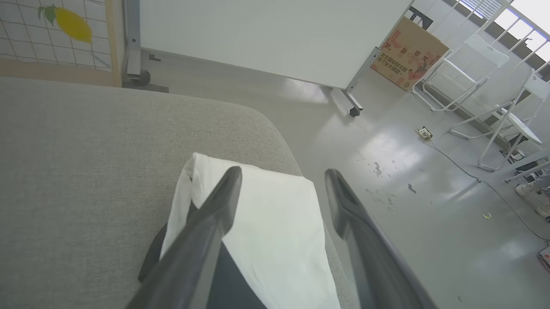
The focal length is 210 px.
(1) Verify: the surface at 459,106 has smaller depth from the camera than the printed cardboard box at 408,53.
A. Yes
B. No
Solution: B
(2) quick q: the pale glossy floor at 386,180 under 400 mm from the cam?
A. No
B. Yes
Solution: A
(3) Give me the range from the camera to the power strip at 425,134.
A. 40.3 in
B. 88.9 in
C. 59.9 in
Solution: C
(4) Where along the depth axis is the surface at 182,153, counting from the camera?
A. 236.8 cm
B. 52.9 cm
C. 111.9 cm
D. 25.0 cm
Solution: D
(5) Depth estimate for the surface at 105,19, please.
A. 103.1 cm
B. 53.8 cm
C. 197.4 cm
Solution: B
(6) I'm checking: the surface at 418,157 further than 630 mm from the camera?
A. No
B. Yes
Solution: B
